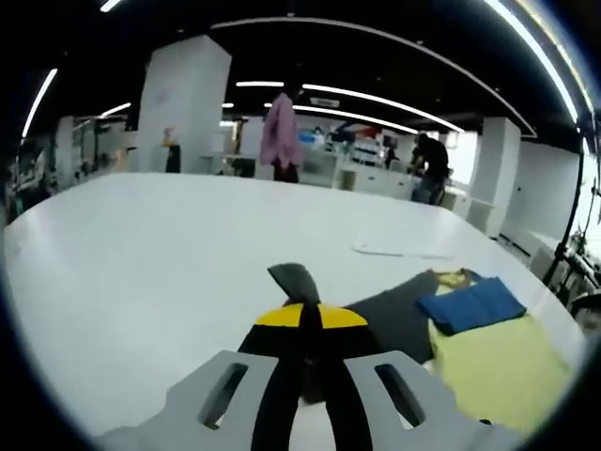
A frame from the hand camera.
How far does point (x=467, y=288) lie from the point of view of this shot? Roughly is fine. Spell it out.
one foot
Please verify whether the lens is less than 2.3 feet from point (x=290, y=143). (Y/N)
N
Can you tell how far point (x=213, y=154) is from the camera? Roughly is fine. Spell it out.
seven feet
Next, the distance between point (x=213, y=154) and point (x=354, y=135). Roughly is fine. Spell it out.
fifteen feet
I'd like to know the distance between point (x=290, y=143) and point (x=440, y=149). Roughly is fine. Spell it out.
six feet
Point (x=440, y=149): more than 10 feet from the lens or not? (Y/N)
N
